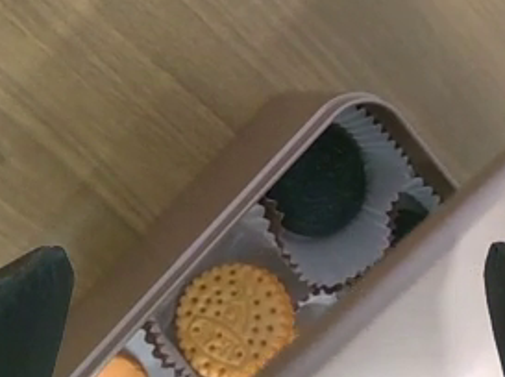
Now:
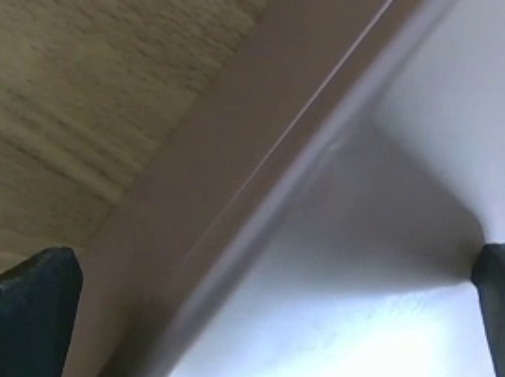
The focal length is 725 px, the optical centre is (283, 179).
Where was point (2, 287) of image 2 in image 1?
on the gripper
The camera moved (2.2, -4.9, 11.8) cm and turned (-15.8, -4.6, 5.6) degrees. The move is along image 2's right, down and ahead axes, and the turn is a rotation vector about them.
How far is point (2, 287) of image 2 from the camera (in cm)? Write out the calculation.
In image 1: it moves with the camera, so can't triangulate
Depth ~ 11.9 cm
